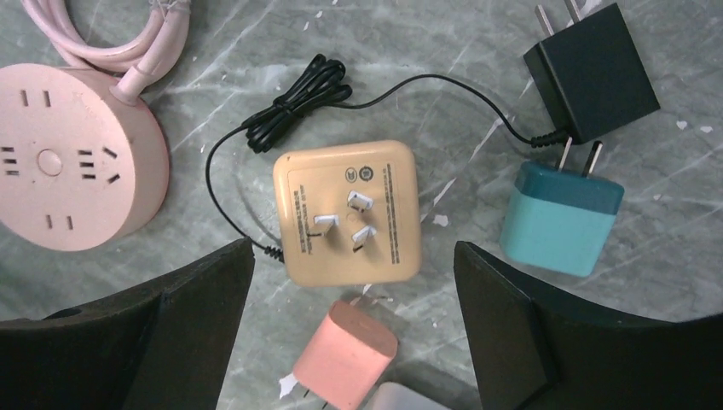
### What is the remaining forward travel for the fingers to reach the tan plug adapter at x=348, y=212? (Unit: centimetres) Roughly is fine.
1 centimetre or so.

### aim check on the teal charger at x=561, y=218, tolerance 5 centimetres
No.

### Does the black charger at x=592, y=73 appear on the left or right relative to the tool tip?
Going by the photo, right.

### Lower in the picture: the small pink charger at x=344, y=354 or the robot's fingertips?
The small pink charger at x=344, y=354 is lower in the picture.

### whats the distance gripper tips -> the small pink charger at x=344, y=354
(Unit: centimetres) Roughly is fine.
The fingertips are 7 centimetres from the small pink charger at x=344, y=354.

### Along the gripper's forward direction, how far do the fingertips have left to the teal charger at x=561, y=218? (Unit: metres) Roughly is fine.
Looks like 0.02 metres.

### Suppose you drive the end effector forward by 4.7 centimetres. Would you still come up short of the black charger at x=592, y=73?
Yes.

